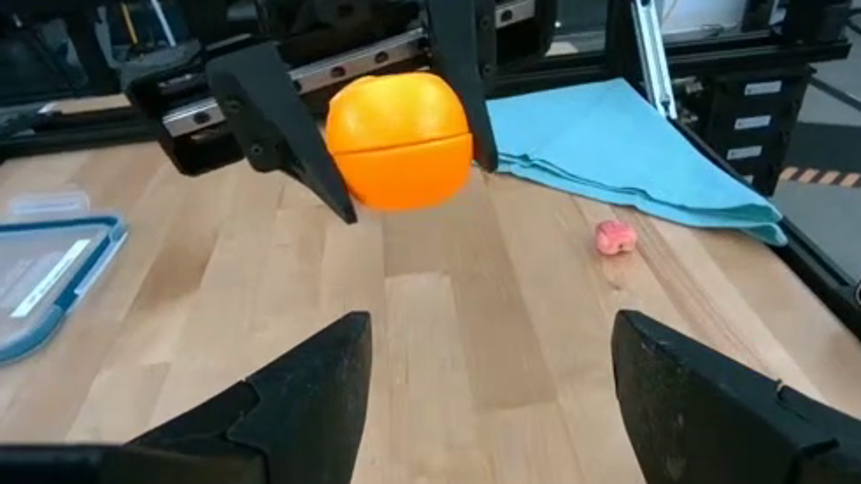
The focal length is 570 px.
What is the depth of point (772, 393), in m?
0.074
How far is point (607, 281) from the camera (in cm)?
39.5
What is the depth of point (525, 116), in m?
0.596
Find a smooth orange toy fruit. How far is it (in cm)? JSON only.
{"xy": [397, 128], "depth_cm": 19.1}
